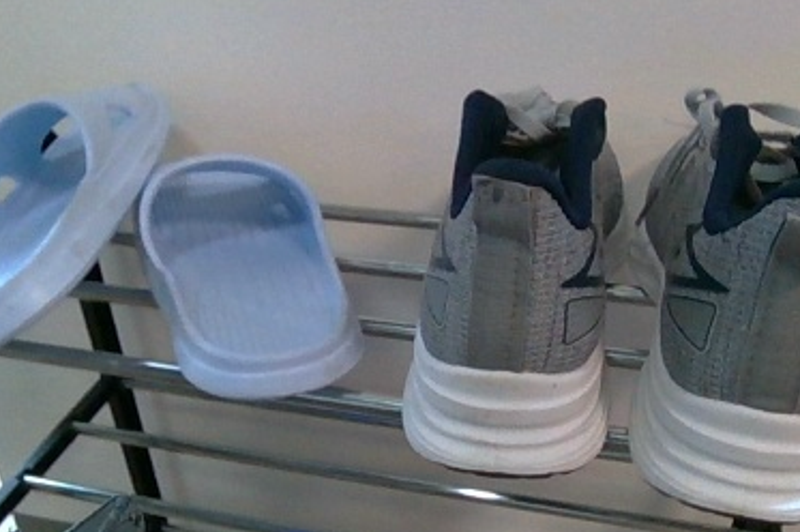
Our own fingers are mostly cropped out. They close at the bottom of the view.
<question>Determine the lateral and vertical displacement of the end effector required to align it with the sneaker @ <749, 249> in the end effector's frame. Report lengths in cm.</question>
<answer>9.5 centimeters right / 4.4 centimeters down</answer>
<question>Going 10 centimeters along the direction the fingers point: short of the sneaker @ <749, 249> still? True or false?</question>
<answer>true</answer>
